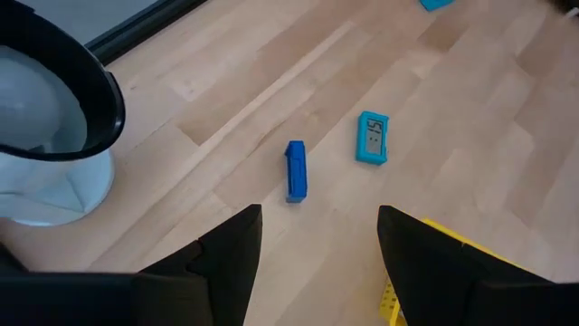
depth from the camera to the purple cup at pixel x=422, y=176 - Purple cup not found.
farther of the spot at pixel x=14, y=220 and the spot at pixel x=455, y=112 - The spot at pixel x=455, y=112.
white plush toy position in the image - No white plush toy in this image.
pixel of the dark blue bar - x=296, y=170
